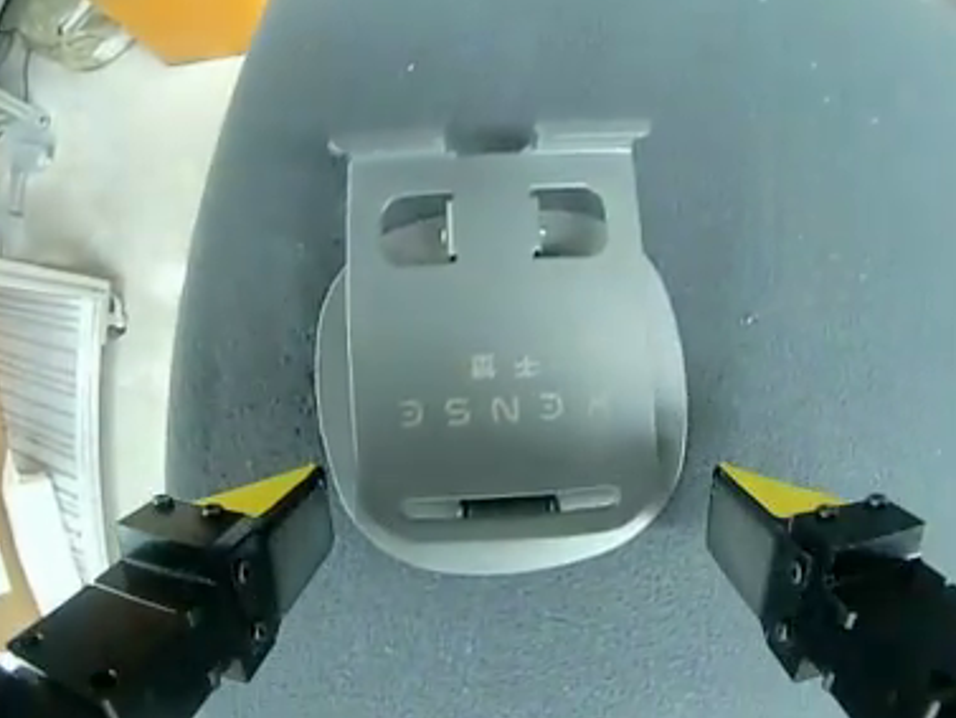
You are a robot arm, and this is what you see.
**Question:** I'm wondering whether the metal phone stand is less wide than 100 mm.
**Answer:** yes

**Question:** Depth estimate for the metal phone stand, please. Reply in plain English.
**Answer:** About 101 mm.

